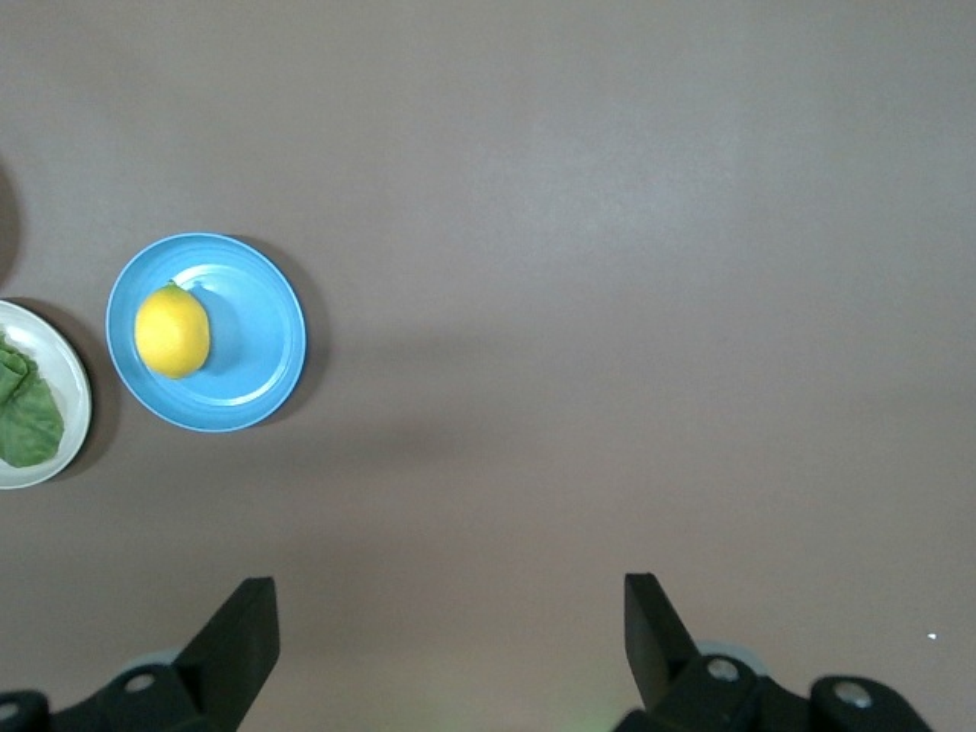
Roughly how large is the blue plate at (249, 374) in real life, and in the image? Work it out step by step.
Actual size ≈ 19.3 cm
Opposite edges: (107, 332), (304, 332)
Size in pixels = 304 - 107 = 197 px
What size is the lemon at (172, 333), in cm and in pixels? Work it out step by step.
Actual size ≈ 7.4 cm
Opposite edges: (143, 304), (202, 363)
Size in pixels = √((202 - 143)² + (363 - 304)²) = 83 px
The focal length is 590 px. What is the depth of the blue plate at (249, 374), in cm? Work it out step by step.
Distance = focal length · actual size / size in pixels = 590 · 19.3 / 197 = 57.8 cm
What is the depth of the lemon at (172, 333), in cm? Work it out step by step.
Distance = focal length · actual size / size in pixels = 590 · 7.4 / 83 = 52.6 cm
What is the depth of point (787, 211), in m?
0.567
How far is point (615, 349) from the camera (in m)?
0.594
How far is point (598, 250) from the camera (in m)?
0.578
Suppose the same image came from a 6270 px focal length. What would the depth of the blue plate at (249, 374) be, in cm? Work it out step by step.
Distance = focal length · actual size / size in pixels = 6270 · 19.3 / 197 = 614.3 cm
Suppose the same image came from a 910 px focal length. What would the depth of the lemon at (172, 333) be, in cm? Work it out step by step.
Distance = focal length · actual size / size in pixels = 910 · 7.4 / 83 = 81.1 cm
